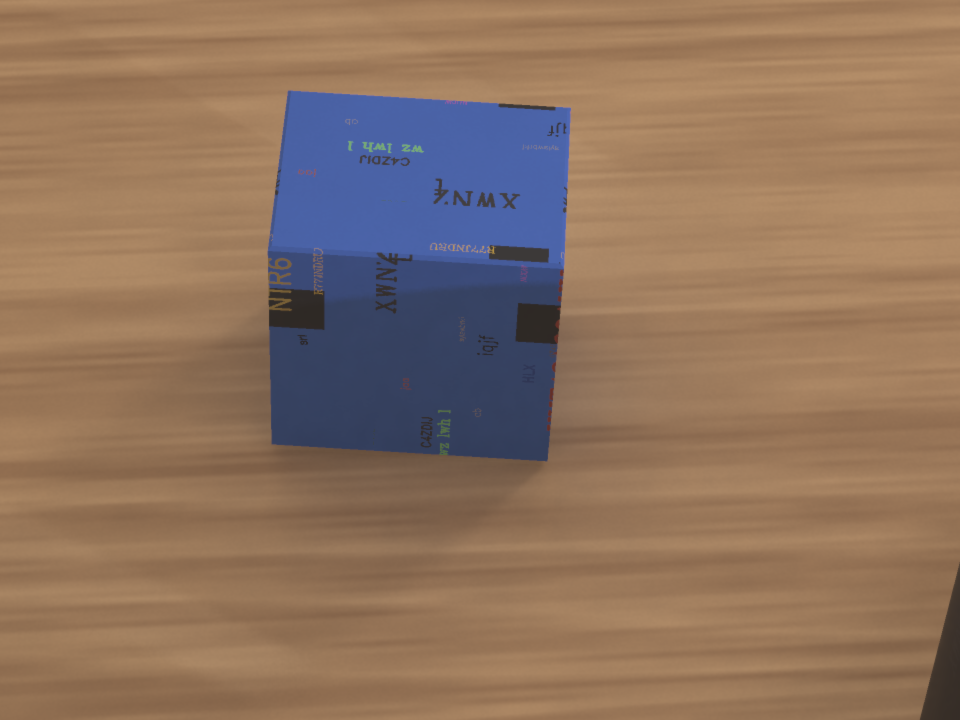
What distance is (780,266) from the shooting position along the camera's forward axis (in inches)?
29.96

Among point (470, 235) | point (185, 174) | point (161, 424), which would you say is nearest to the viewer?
point (470, 235)

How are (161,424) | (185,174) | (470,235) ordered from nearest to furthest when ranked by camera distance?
(470,235)
(161,424)
(185,174)

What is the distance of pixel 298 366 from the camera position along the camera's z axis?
0.70 meters

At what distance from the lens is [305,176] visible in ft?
2.24

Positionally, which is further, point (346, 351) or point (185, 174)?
point (185, 174)

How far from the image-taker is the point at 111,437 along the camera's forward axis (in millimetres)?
719

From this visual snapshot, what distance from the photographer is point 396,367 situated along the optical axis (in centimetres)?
69.5

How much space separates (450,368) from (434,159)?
4.6 cm

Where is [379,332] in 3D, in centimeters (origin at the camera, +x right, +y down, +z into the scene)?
(-2.2, -0.6, 68.7)

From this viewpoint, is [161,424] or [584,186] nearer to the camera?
[161,424]

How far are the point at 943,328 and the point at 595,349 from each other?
84 millimetres

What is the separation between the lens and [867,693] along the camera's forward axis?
2.232ft

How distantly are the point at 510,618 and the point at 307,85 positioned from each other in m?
0.17

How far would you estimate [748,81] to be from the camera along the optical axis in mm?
802

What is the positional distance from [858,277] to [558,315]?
11.0cm

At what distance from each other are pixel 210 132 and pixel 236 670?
16.3cm

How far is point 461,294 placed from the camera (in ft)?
2.22

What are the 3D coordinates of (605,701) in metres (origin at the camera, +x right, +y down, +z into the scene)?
(0.027, 0.073, 0.677)

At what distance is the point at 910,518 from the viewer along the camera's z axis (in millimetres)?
712

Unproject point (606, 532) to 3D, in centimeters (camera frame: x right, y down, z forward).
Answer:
(2.8, 3.9, 70.6)

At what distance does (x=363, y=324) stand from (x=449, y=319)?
0.02 m

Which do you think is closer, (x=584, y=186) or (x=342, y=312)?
(x=342, y=312)
